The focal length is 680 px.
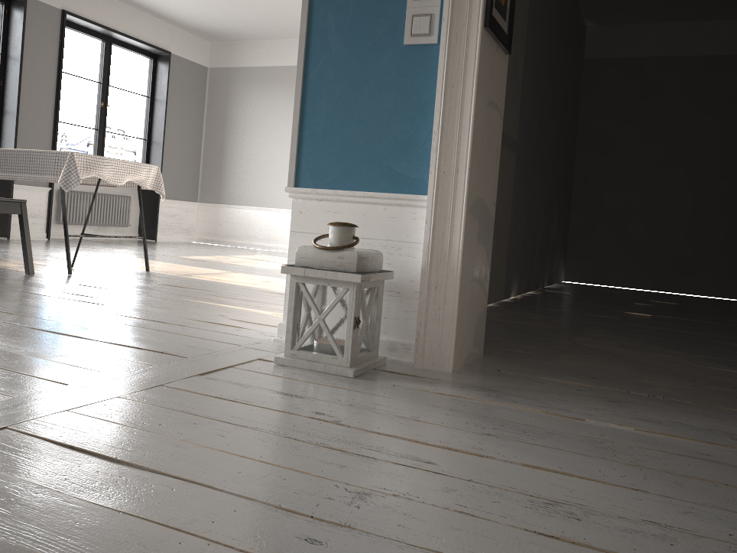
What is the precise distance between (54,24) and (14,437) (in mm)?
7385

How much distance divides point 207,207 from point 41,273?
5859 mm

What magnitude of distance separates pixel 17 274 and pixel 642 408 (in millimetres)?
3633

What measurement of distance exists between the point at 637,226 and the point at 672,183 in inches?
23.7

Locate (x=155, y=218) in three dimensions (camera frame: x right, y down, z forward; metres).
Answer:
(-2.95, -0.80, 9.29)

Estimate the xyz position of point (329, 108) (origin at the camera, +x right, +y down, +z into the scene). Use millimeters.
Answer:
(-147, -627, 2500)

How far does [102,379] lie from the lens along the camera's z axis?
1840 mm

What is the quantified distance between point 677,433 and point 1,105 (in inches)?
297

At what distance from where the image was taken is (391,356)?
7.94 ft

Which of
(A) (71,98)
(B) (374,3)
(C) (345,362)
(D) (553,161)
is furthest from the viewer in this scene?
(A) (71,98)

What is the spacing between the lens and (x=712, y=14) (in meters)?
7.09

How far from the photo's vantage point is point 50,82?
747 cm

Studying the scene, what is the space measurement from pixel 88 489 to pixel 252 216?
8729 mm

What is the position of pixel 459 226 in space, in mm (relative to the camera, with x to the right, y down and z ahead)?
(307, -171, 2287)

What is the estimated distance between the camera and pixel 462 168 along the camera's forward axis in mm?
2273

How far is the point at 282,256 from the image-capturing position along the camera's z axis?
27.1 feet

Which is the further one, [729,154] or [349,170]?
[729,154]

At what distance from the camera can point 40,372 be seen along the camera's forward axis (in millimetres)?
1857

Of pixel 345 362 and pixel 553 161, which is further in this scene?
pixel 553 161

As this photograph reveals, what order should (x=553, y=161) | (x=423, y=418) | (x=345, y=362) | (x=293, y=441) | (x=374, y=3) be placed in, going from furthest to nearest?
(x=553, y=161) > (x=374, y=3) > (x=345, y=362) > (x=423, y=418) > (x=293, y=441)

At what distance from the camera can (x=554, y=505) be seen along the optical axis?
49.4 inches

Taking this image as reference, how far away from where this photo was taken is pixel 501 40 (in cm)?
242

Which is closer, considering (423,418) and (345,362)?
(423,418)
